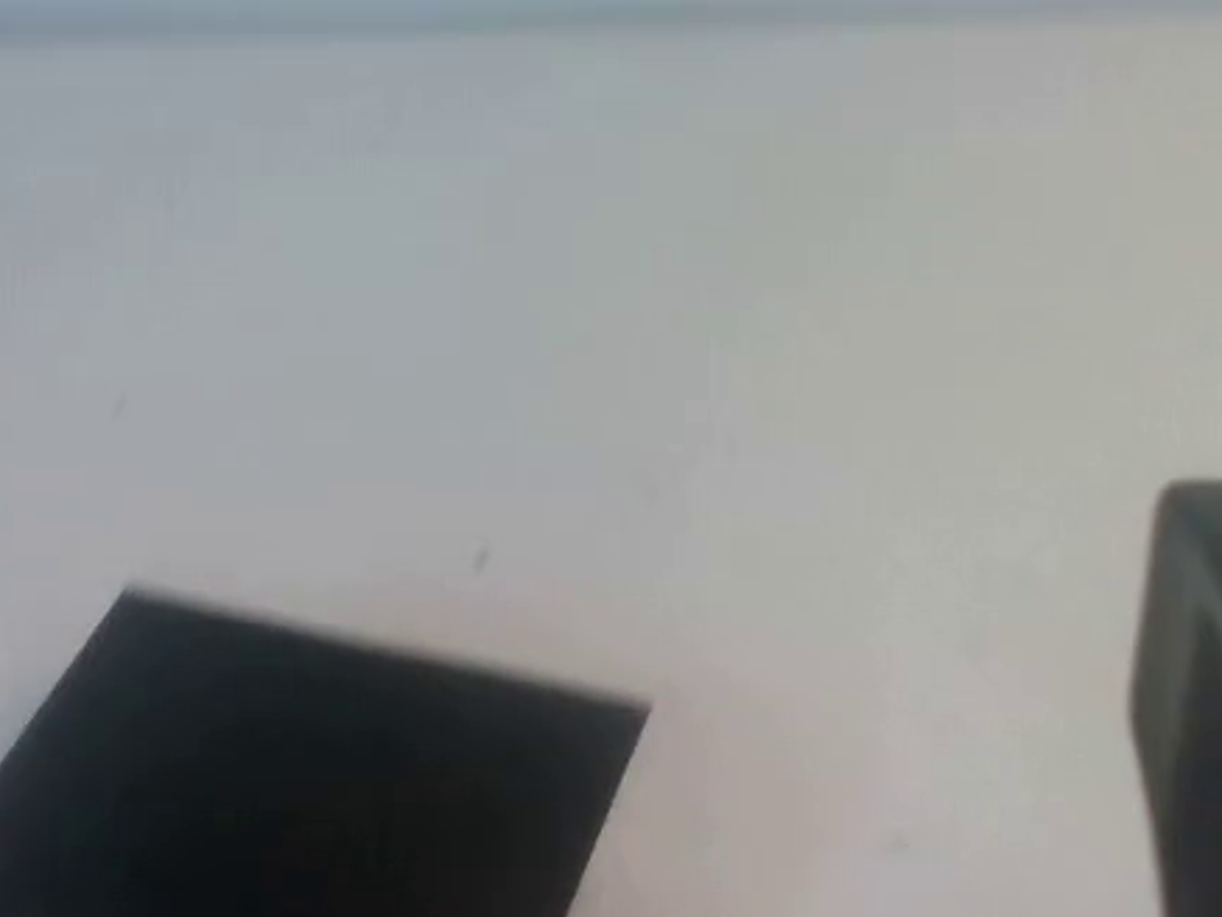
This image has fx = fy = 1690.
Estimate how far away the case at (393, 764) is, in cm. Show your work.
Real size ≈ 17.1 cm
Opposite edges: (1, 764), (624, 764)
Size in the image = 624 - 1 = 623 px
Distance = focal length · real size / size in the image = 1690 · 17.1 / 623 = 46.4 cm
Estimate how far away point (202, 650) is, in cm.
48.6
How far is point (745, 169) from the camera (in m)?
0.71
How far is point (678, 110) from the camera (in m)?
0.75
